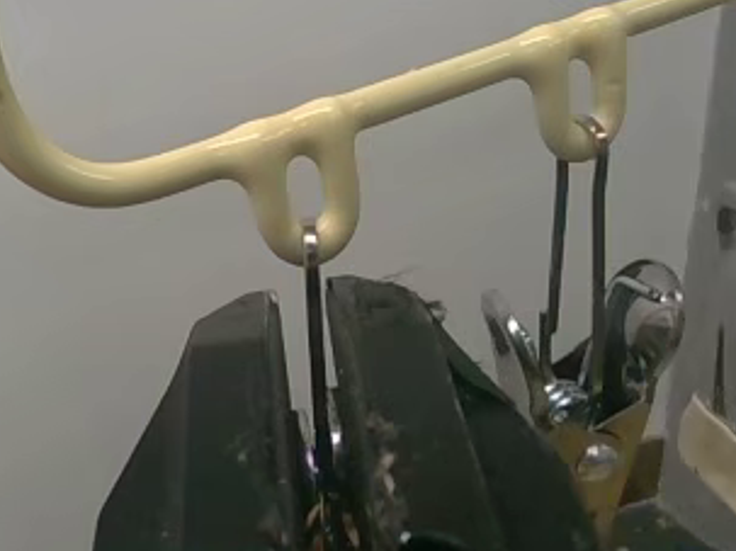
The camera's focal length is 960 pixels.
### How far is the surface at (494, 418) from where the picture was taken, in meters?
About 0.078 m.

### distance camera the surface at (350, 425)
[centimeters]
About 7.7 cm from the camera.

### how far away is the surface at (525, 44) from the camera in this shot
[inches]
I'd say 6.2 in.

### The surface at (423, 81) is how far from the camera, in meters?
0.149 m, roughly.

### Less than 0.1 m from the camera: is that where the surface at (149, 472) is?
yes

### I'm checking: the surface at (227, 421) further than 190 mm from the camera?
no

